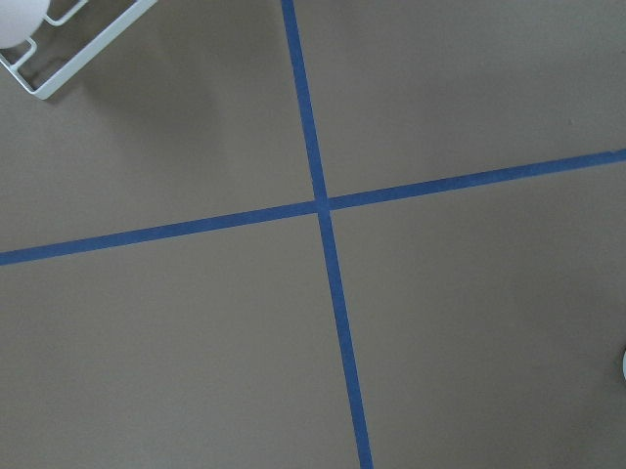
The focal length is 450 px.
Operator: Range to the spot at pixel (x=447, y=407)?
Robot: approx. 37.3 centimeters
Operator: Need depth of the spot at pixel (x=244, y=252) from the camera.
Robot: approx. 38.0 centimeters
Operator: Using depth, how far is the spot at pixel (x=258, y=143) from the spot at pixel (x=608, y=196)?
Robot: approx. 29.8 centimeters
Operator: What distance is the spot at pixel (x=147, y=206) from the camera at?
Robot: approx. 38.3 centimeters
